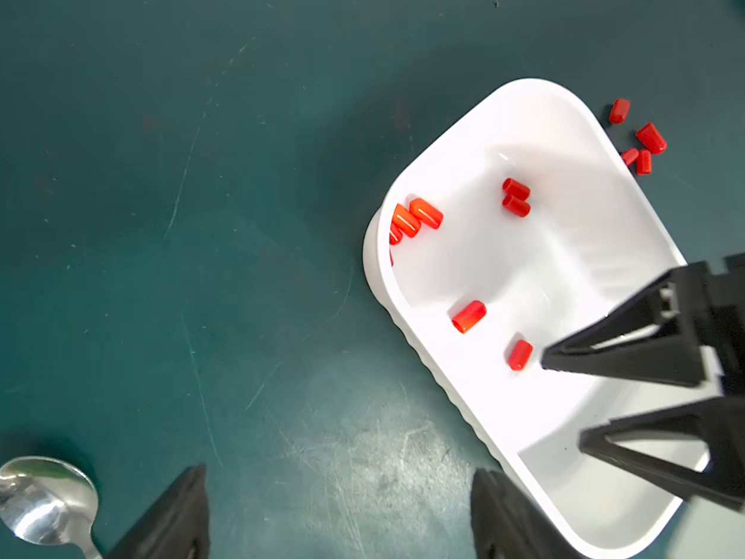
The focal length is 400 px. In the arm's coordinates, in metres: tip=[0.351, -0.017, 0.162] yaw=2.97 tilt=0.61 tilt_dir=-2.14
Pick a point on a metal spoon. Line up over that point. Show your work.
Metal spoon: at (45, 497)
Going straight down, the gripper lands at: (281, 384)
Error right in the picture ~ -0.119 m
Error up in the picture ~ -0.046 m
Picture right, in the arm's axes = (cos(yaw), sin(yaw)) = (cos(2.97), sin(2.97)) = (-0.985, 0.171)
Picture up, in the arm's axes = (-sin(yaw), cos(yaw)) = (-0.171, -0.985)
Move = error right * picture right + error up * picture up = -0.119 * (-0.985, 0.171) + (-0.046) * (-0.171, -0.985) = (0.125, 0.025) m
Goal = tip + move = (0.351, -0.017) + (0.125, 0.025) = (0.476, 0.008) m
Distance to move = sqrt(0.125**2 + 0.025**2) = 0.127 m
Lined up before the move (within 0.02 m)? 0.127 >= 0.02, so no
